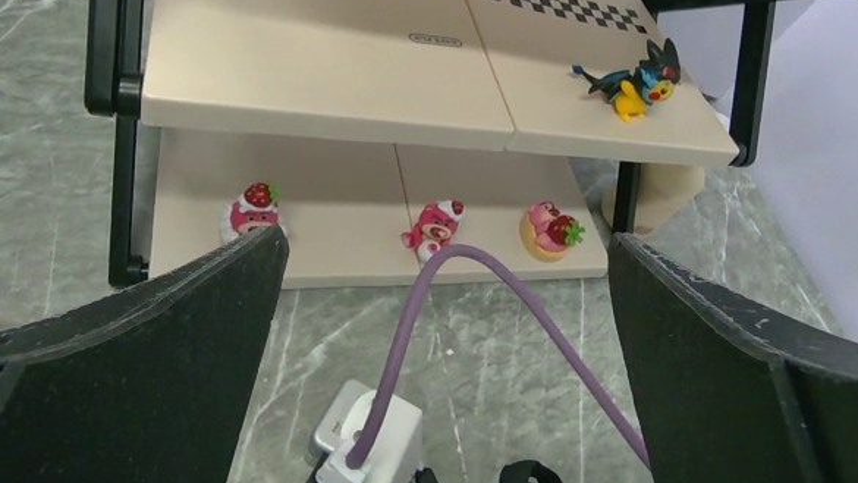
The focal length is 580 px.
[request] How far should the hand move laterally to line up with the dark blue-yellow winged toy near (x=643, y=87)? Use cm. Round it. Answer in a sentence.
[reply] I need to move sideways to line up with the dark blue-yellow winged toy near (x=643, y=87), and the move is 13 cm to the right.
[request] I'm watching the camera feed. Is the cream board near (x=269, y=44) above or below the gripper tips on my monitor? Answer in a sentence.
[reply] In the image, the cream board near (x=269, y=44) is above the gripper tips.
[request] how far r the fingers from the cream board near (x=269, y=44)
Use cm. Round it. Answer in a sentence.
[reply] The cream board near (x=269, y=44) lies roughly 26 cm from the fingertips.
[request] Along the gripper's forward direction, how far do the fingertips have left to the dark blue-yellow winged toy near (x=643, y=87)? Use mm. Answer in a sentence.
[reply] The dark blue-yellow winged toy near (x=643, y=87) lies ahead of the gripper tips, along the gripper axis, by 244 mm.
